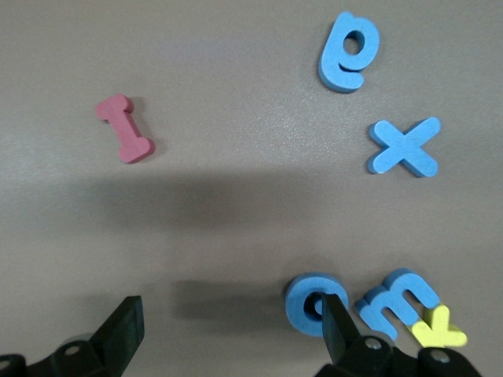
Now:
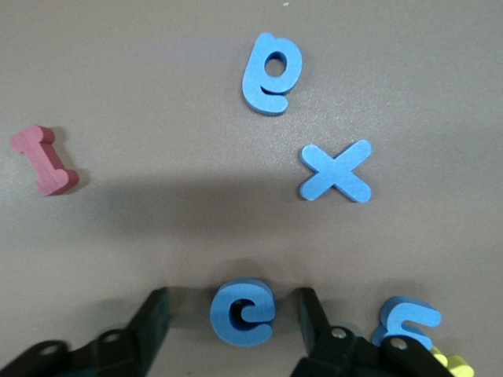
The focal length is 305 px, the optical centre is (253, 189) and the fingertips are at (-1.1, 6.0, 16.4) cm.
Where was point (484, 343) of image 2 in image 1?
out of view
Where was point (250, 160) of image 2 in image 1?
[321, 135]
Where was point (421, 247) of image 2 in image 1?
[481, 221]
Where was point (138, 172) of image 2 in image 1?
[213, 142]
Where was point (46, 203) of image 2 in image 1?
[127, 169]
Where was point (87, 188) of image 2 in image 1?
[165, 156]
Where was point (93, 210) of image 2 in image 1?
[170, 177]
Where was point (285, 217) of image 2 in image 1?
[354, 189]
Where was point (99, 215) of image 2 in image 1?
[175, 187]
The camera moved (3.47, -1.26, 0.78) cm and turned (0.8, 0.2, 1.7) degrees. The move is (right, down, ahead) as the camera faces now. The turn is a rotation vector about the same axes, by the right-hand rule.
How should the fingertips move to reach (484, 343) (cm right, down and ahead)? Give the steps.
In image 1: out of view, so can't triangulate
Depth by eye: about 14.8 cm
Right of the camera: about 11.3 cm
Down from the camera: about 7.6 cm
Offset = (right, down, depth) - fingertips = (11.3, 7.6, 14.8) - (-1.1, 6.0, 16.4) = (12.4, 1.6, -1.6) cm
Is that point where the fingertips would close? no
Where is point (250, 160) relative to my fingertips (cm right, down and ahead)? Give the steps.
In image 1: (321, 135)
Lens distortion: small
Without the rotation = (321, 135) rotated by (-0.8, -0.2, -1.7) degrees = (318, 137)
Disparity in x = 318 - 250 = 68 px
Pixels from centre = 318 - 253 = 65 px
Depth = (focal length * move right - pixels from centre * move ahead) / disparity = (305 * 3.47 - 65 * 0.78) / 68 = (1058.35 - 50.7) / 68 = 1007.65 / 68 = 14.8 cm
Right of the camera = (x - centre x) * depth / focal length = (250 - 253) * 14.8 / 305 = -0.1 cm
Down from the camera = (y - centre y) * depth / focal length = (160 - 189) * 14.8 / 305 = -1.4 cm
Offset = (right, down, depth) - fingertips = (-0.1, -1.4, 14.8) - (-1.1, 6.0, 16.4) = (1.0, -7.4, -1.6) cm
Is that point where the fingertips would close? no
